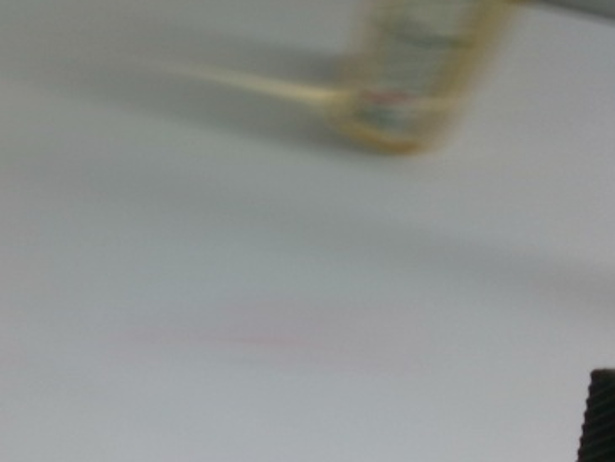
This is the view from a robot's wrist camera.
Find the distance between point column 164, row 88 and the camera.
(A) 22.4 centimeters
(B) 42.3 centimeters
(B) 42.3 centimeters
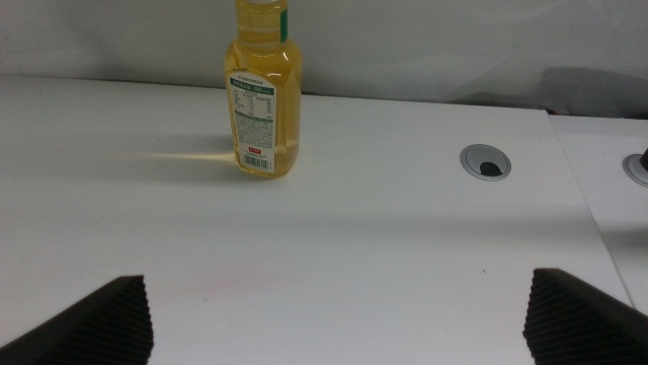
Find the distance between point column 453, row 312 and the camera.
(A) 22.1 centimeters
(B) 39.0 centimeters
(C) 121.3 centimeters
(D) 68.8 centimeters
(B) 39.0 centimeters
